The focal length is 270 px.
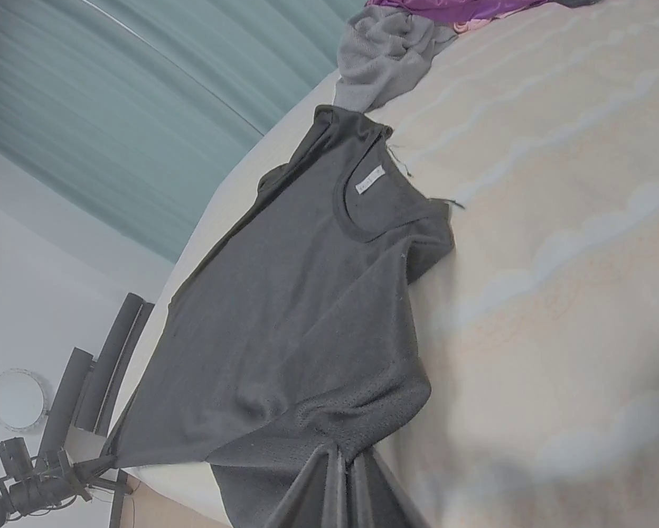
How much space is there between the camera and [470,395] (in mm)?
98

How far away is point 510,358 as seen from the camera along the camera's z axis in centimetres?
9.5

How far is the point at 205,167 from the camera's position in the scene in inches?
72.05

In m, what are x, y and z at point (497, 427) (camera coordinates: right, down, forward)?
(0.066, 0.062, 0.084)

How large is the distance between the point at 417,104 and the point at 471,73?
71 millimetres

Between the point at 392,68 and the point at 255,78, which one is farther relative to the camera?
the point at 255,78

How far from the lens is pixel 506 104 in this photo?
0.605 feet

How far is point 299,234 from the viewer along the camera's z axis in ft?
0.984

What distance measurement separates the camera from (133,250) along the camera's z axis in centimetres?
223.3

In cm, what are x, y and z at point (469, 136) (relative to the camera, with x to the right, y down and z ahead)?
(10.8, -10.4, 19.4)

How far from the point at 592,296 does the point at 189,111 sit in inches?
79.54

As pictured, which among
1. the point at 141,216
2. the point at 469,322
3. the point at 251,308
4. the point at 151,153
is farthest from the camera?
the point at 141,216

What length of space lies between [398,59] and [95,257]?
2661 mm

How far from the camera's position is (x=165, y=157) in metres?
1.763

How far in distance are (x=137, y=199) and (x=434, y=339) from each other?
100.34 inches

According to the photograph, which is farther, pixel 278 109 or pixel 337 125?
pixel 278 109

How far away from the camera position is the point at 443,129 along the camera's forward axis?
225mm

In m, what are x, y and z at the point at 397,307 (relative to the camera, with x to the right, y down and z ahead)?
(0.032, 0.020, 0.126)

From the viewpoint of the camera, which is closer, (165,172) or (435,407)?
(435,407)

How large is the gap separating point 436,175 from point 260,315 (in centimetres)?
20.0

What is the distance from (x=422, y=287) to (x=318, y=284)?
8.7 cm

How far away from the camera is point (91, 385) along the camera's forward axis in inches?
59.80

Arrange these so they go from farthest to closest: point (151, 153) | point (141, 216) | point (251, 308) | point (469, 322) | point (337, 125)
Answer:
1. point (141, 216)
2. point (151, 153)
3. point (337, 125)
4. point (251, 308)
5. point (469, 322)
